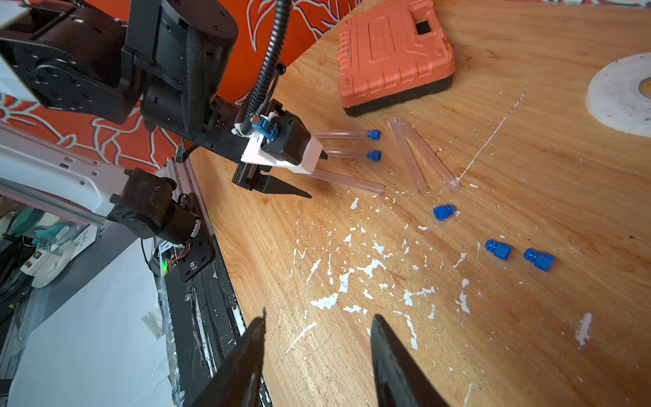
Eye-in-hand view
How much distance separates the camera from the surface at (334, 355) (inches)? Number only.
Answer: 10.5
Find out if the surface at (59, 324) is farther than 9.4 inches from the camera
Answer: yes
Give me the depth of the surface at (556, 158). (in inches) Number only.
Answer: 10.9
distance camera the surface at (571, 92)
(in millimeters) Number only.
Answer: 308
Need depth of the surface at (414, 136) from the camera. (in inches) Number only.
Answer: 14.2
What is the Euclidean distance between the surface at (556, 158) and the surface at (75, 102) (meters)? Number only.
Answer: 0.518
